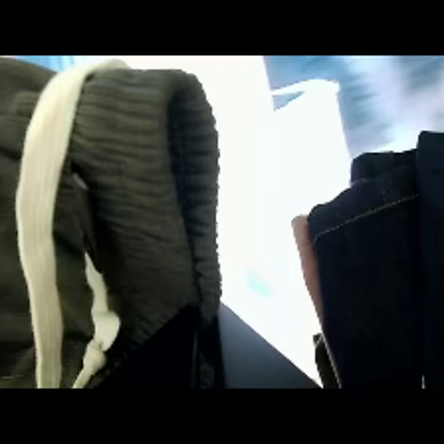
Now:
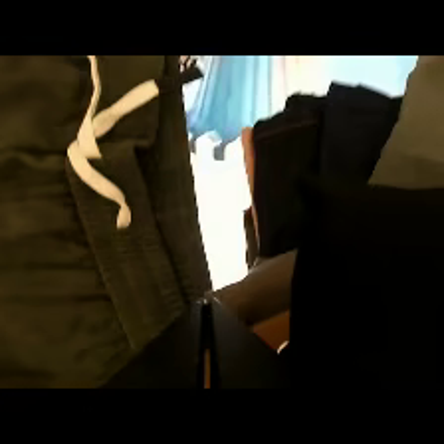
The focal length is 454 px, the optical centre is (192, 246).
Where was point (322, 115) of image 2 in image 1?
[414, 188]
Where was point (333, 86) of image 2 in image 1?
[424, 134]
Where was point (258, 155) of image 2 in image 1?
[321, 261]
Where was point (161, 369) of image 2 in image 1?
on the gripper
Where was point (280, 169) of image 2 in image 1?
[360, 281]
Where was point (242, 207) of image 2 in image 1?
[311, 320]
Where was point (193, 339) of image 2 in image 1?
on the gripper
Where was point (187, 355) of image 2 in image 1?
on the gripper
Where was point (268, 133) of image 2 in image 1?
[331, 226]
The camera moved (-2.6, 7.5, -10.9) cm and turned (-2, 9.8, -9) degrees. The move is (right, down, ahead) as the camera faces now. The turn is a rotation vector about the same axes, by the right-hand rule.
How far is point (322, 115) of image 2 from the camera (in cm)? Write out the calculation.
In image 1: (414, 188)
Lens distortion: small
Without the rotation = (414, 188) rotated by (2, -9.8, 9) degrees = (332, 204)
Parallax in y = 204 - 115 = 89 px
Pixels from centre = 204 - 246 = -42 px
Depth = (focal length × move down - pixels from centre × move ahead) / parallax = (454 × 7.5 - (-42) × (-10.9)) / 89 = (3405 - 457.8) / 89 = 2947.2 / 89 = 33.1 cm
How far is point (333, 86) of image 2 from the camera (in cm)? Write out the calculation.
In image 1: (424, 134)
Lens distortion: small
Without the rotation = (424, 134) rotated by (2, -9.8, 9) degrees = (349, 155)
Parallax in y = 155 - 86 = 69 px
Pixels from centre = 155 - 246 = -91 px
Depth = (focal length × move down - pixels from centre × move ahead) / parallax = (454 × 7.5 - (-91) × (-10.9)) / 69 = (3405 - 991.9) / 69 = 2413.1 / 69 = 35.0 cm
